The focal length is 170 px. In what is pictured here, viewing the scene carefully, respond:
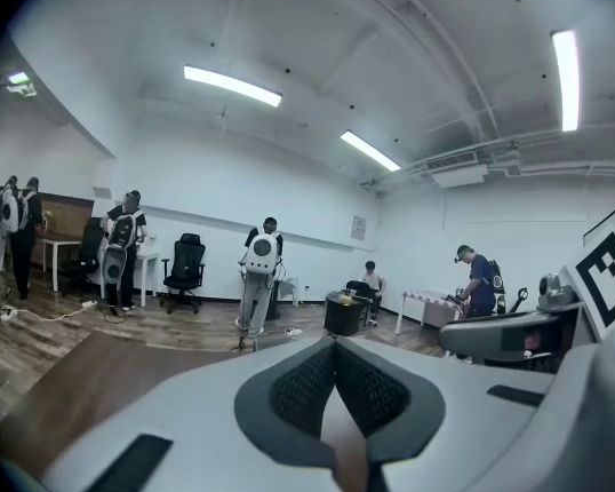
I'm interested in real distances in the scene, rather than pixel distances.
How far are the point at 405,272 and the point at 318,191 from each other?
114.49 inches

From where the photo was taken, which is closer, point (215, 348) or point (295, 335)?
point (215, 348)

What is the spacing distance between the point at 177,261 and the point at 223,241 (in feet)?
2.998

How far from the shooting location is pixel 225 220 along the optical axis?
329.3 cm

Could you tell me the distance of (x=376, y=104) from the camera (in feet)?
7.276

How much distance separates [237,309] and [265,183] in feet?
8.405

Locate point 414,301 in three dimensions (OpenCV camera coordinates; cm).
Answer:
(243.0, 129.2, 340.6)

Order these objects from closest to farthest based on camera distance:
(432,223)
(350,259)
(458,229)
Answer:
1. (458,229)
2. (432,223)
3. (350,259)

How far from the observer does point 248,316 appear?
2286 mm

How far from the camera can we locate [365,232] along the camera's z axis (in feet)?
15.232

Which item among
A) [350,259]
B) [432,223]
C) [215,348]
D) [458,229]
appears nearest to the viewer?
[215,348]

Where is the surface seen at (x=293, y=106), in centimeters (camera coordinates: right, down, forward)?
(-31.6, -241.4, 258.0)

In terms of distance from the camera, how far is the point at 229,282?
3358 mm

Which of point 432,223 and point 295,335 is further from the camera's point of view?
point 432,223

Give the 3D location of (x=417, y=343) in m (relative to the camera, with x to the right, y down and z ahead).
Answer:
(1.796, 1.654, 2.290)

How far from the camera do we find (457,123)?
189.6 centimetres

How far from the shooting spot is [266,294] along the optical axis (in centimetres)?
223.6

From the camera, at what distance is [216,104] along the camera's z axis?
250.8 cm

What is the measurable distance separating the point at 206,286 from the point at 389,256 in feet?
14.286

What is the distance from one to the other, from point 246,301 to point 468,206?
172.42 inches

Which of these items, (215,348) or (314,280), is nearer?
(215,348)

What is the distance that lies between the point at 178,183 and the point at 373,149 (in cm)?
352.5

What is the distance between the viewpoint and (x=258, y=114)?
282.1cm
